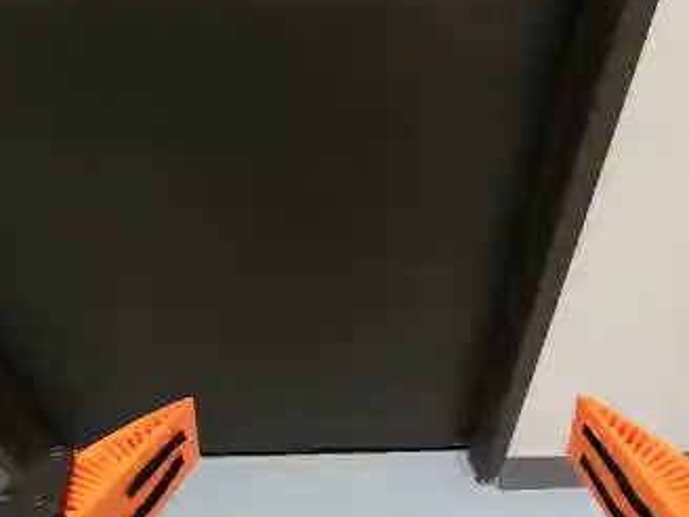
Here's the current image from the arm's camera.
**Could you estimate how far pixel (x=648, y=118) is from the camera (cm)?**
~56.0 cm

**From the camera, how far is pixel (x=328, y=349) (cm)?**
~87.2 cm

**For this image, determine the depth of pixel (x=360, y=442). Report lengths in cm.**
~102.6 cm

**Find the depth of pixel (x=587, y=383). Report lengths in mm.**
~815 mm

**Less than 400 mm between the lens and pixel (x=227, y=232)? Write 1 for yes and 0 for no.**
0

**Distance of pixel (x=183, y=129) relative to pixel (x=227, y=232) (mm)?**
~155 mm

